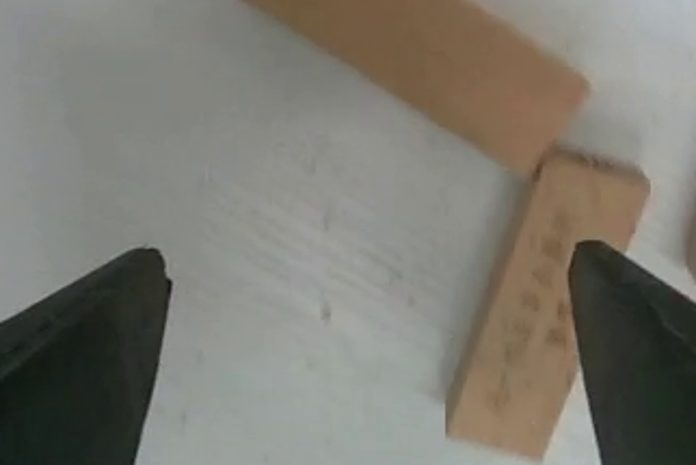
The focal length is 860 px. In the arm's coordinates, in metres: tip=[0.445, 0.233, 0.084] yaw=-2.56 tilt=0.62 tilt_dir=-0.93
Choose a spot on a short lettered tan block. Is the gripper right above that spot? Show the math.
Short lettered tan block: pixel (545, 303)
Where the gripper would land: (385, 178)
Error right in the image ≈ 0.037 m
Error up in the image ≈ -0.026 m
Image right, in the arm's axes = (cos(yaw), sin(yaw)) = (cos(-2.56), sin(-2.56)) = (-0.836, -0.549)
Image up, in the arm's axes = (-sin(yaw), cos(yaw)) = (0.549, -0.836)
Move = error right × image right + error up × image up = 0.037 × (-0.836, -0.549) + (-0.026) × (0.549, -0.836) = (-0.045, 0.001) m
Goal = tip + move = (0.445, 0.233) + (-0.045, 0.001) = (0.400, 0.234) m
Length of the move = √((-0.045)² + 0.001²) = 0.045 m
Lined up (within 0.02 m)? 0.045 ≥ 0.02, so no
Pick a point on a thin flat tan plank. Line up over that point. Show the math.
Thin flat tan plank: pixel (413, 57)
Where the gripper would land: (385, 178)
Error right in the image ≈ 0.007 m
Error up in the image ≈ 0.031 m
Image right, in the arm's axes = (cos(yaw), sin(yaw)) = (cos(-2.56), sin(-2.56)) = (-0.836, -0.549)
Image up, in the arm's axes = (-sin(yaw), cos(yaw)) = (0.549, -0.836)
Move = error right × image right + error up × image up = 0.007 × (-0.836, -0.549) + 0.031 × (0.549, -0.836) = (0.011, -0.030) m
Goal = tip + move = (0.445, 0.233) + (0.011, -0.030) = (0.456, 0.203) m
Length of the move = √(0.011² + (-0.030)²) = 0.032 m
Lined up to begin with (within 0.02 m)? 0.032 ≥ 0.02, so no
